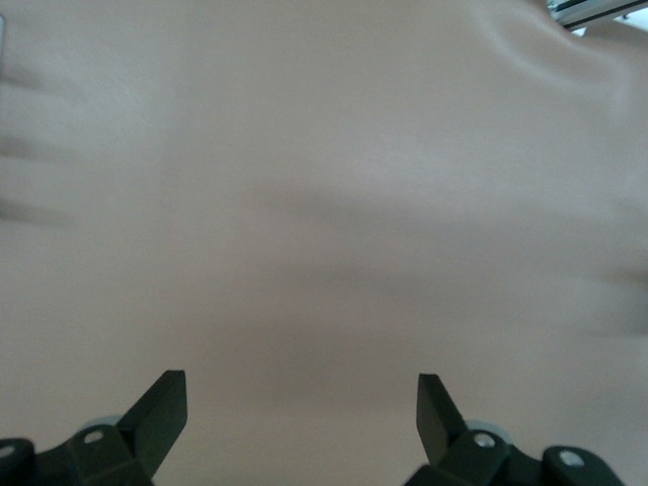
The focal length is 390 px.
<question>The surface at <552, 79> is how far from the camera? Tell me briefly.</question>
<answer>The surface at <552, 79> is at a depth of 23.1 in.</answer>
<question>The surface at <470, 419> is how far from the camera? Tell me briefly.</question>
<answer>The surface at <470, 419> is at a depth of 27.8 in.</answer>
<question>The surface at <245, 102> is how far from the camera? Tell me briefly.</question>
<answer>The surface at <245, 102> is at a depth of 18.9 in.</answer>
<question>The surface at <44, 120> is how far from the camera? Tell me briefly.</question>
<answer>The surface at <44, 120> is at a depth of 16.8 in.</answer>
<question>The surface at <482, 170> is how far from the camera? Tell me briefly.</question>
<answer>The surface at <482, 170> is at a depth of 23.3 in.</answer>
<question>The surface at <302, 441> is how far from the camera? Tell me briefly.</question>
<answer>The surface at <302, 441> is at a depth of 24.3 in.</answer>
